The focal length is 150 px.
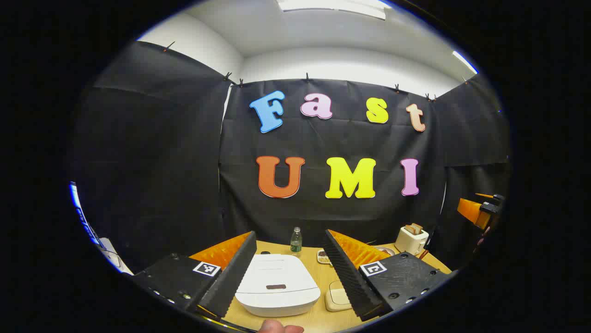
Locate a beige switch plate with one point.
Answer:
(336, 298)

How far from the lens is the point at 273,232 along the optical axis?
0.880 metres

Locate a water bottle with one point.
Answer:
(296,240)

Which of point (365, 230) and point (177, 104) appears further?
point (365, 230)

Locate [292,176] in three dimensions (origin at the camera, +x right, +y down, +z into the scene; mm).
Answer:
(-11, 63, 918)

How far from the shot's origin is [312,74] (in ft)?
3.605

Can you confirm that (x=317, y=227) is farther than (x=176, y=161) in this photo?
Yes

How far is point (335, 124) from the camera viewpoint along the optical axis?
91.7 centimetres

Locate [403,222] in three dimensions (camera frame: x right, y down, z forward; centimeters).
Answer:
(75.4, 42.7, 73.8)

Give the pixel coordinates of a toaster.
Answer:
[410,239]

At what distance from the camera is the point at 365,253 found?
0.072 meters

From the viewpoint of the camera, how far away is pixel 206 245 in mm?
720

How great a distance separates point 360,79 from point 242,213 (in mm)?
1607

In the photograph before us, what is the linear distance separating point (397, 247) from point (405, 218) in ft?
0.876

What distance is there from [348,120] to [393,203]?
709 millimetres

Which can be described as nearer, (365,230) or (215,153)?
(365,230)

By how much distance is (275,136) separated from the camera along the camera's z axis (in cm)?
95.4

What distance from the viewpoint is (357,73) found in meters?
1.045

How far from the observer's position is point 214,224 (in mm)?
827

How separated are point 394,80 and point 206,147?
1845 millimetres

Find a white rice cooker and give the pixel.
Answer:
[277,286]
